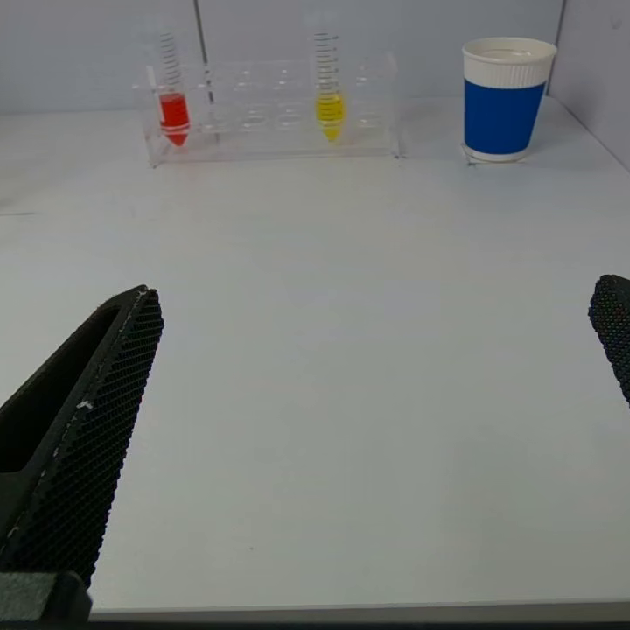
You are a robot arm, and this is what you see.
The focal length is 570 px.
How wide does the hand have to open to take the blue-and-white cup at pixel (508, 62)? 63 millimeters
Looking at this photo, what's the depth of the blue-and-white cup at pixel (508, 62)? 454 millimeters
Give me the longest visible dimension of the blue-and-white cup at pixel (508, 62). 110 millimeters
